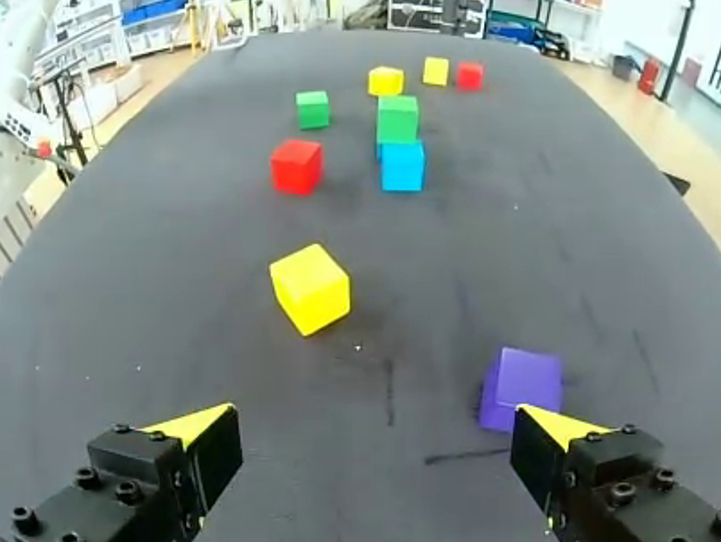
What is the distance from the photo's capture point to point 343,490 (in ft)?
0.47

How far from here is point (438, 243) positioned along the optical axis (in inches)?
9.60

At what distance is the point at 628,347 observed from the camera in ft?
0.60

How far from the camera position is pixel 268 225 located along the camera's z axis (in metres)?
0.26

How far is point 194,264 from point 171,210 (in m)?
0.07

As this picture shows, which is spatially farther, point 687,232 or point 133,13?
point 133,13

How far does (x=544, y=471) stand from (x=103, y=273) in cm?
29.0

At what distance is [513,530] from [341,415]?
0.315 ft

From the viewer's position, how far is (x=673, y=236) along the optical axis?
247mm

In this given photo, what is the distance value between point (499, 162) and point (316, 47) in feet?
1.45

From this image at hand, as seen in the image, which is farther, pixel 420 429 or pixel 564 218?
pixel 564 218

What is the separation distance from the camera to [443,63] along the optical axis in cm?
43.4

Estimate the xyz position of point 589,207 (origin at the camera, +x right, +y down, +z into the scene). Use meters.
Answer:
(0.189, -0.054, 0.271)

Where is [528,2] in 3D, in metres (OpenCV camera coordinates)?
(1.600, -2.711, 2.810)

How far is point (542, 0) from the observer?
9.064 ft

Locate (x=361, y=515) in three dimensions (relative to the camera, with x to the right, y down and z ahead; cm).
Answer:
(-0.2, 10.3, 13.6)

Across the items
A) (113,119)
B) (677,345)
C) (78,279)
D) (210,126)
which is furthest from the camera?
(113,119)

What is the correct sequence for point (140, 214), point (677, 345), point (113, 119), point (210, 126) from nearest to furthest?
point (677, 345) < point (140, 214) < point (210, 126) < point (113, 119)

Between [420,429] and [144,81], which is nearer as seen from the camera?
[420,429]

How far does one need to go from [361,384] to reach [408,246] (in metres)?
0.10

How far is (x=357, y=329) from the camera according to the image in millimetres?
201

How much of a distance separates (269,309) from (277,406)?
0.196ft

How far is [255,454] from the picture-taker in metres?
0.15
